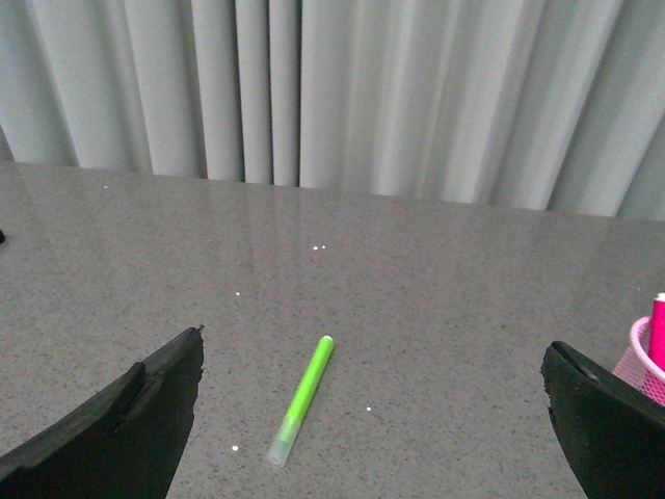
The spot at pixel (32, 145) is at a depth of 30 inches.
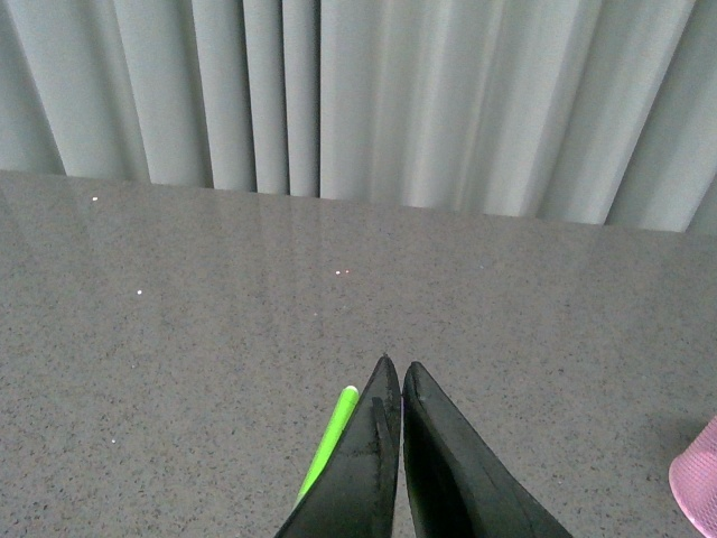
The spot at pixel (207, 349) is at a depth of 16 inches.
